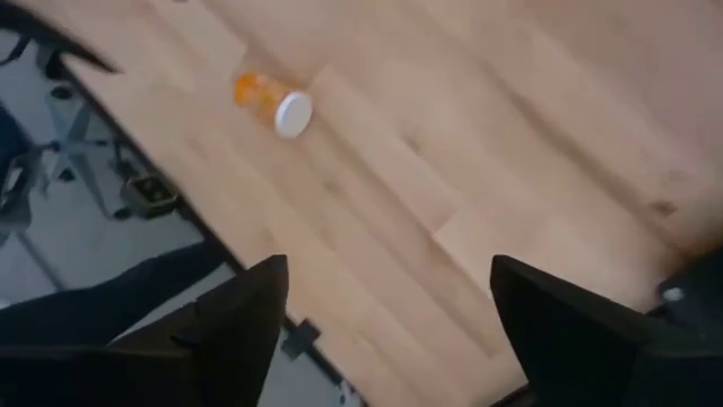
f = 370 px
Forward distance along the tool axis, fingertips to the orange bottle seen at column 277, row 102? 0.253 meters
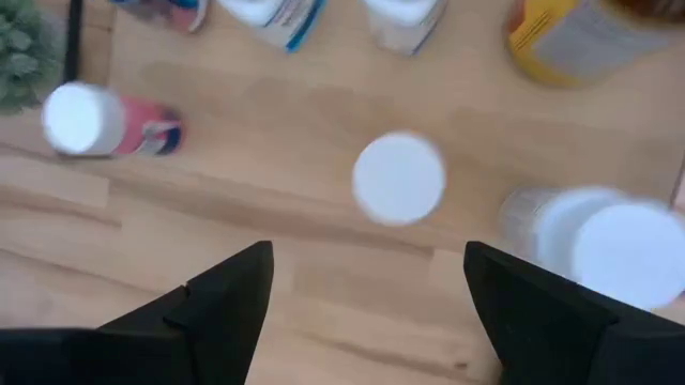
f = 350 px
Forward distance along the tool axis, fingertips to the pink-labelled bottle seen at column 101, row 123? 0.094 meters
